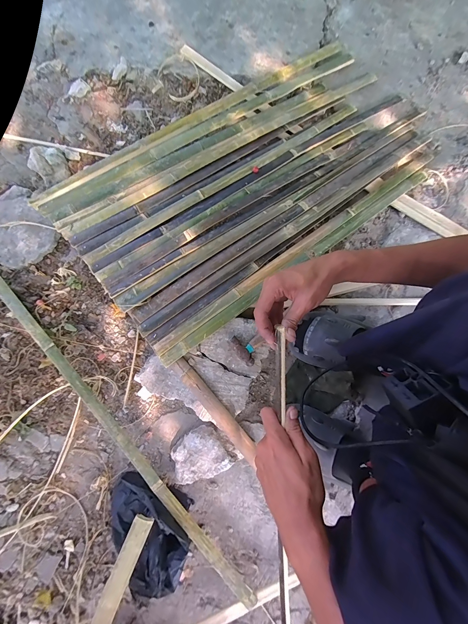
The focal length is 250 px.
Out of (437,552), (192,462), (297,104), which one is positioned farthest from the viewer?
(297,104)

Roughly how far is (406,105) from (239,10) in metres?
0.659

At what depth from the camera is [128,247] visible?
63.3cm

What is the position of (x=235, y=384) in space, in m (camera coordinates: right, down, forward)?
(0.004, 0.167, 0.592)

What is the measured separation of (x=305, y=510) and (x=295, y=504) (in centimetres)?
1.1

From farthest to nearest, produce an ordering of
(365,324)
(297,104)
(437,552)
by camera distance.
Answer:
(297,104) → (365,324) → (437,552)

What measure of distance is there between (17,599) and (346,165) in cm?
130.7

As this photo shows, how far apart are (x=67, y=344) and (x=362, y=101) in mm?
1110

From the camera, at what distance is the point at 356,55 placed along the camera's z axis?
2.658ft

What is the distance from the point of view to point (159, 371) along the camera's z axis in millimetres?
594

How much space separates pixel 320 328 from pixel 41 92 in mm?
1134

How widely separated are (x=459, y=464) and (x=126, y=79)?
1202 mm

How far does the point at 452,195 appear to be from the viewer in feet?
2.349

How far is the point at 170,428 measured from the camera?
24.54 inches

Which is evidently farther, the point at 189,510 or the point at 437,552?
the point at 189,510

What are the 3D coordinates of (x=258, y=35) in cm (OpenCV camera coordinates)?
(8.0, -90.8, 83.8)

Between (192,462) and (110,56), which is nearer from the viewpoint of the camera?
(192,462)

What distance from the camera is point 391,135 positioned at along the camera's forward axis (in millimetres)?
752

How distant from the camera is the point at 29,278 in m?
0.658

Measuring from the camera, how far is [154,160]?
699 millimetres

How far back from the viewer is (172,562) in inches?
20.39

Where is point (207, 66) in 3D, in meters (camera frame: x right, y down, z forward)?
(-0.084, -0.763, 0.794)

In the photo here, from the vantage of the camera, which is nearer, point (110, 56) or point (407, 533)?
point (407, 533)
